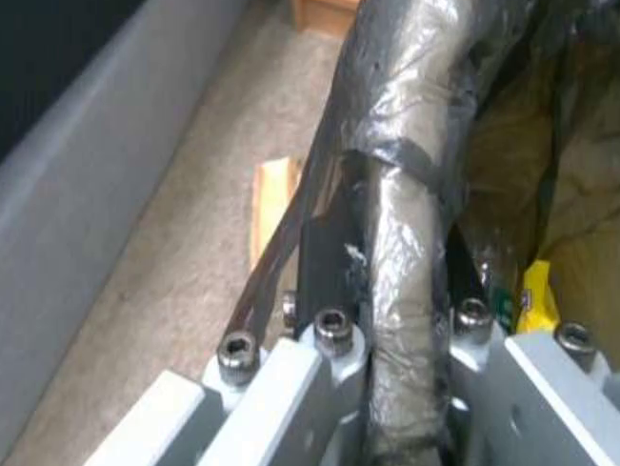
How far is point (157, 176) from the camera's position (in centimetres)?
63.8

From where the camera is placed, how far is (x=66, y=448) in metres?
0.506

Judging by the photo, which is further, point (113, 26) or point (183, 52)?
point (183, 52)

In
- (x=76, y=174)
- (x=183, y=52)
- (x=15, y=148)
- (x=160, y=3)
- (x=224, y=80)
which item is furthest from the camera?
(x=224, y=80)

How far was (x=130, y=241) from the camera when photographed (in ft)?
2.015

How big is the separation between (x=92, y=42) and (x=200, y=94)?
243 mm

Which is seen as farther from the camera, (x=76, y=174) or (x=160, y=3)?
(x=160, y=3)

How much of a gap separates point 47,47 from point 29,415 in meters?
0.306

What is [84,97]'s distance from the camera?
0.472 metres

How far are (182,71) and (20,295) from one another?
29.8 centimetres

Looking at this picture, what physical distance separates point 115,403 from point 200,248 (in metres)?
0.169

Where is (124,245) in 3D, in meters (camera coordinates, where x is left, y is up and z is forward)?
(0.242, -0.012, 0.606)

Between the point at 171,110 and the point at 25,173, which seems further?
the point at 171,110

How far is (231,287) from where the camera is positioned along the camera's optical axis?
0.573 m

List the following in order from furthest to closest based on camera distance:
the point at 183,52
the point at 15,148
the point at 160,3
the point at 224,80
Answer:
the point at 224,80
the point at 183,52
the point at 160,3
the point at 15,148

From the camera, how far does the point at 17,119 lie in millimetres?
413

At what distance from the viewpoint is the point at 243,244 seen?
23.55 inches

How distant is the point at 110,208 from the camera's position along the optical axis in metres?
0.558

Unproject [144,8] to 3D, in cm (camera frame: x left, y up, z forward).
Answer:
(19.1, 19.4, 52.7)

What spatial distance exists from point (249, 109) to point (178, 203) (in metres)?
0.156

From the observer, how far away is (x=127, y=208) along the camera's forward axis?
1.935ft

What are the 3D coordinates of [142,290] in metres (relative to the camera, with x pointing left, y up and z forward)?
(0.209, -0.054, 0.583)

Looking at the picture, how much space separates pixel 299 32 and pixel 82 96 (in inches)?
15.70
